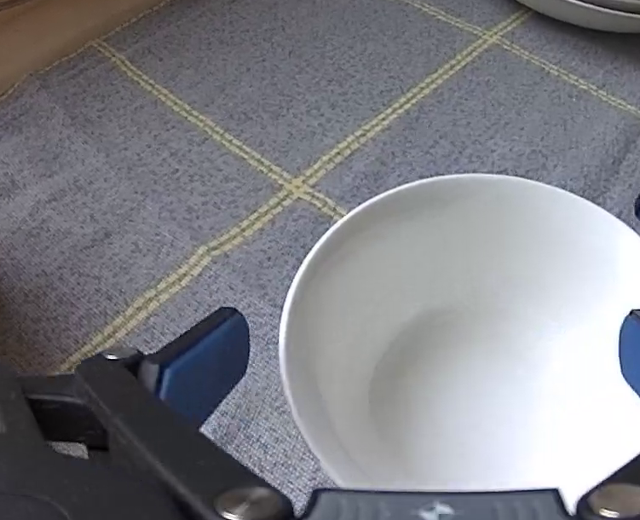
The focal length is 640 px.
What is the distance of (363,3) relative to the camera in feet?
1.130

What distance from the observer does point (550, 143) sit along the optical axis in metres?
0.272

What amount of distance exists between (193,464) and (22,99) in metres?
0.277

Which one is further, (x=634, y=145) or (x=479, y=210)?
(x=634, y=145)

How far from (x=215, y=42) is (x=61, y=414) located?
0.874ft

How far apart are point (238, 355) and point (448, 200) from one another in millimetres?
82

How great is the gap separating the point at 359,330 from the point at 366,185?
9.1 cm

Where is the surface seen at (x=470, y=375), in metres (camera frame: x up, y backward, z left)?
(-0.037, -0.193, -0.046)

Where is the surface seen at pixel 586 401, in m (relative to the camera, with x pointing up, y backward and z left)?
(-0.046, -0.183, -0.081)

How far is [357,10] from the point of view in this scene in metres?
0.339

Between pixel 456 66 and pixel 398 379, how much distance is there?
182 mm

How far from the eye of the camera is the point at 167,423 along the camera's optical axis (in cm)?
8.7

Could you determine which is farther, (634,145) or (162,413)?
(634,145)

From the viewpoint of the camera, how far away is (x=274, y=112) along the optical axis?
0.944 feet

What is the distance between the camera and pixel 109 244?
241mm

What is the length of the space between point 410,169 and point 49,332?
0.524ft

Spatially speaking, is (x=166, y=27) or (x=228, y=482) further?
(x=166, y=27)

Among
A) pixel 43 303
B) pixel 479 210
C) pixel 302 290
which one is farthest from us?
pixel 43 303

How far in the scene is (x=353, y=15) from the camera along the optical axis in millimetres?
336

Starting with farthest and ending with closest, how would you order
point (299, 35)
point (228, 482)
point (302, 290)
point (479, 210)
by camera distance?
1. point (299, 35)
2. point (479, 210)
3. point (302, 290)
4. point (228, 482)

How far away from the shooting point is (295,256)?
0.779ft

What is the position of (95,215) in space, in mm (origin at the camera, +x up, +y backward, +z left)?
(16, -249, 92)

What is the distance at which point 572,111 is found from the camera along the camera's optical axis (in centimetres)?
28.5
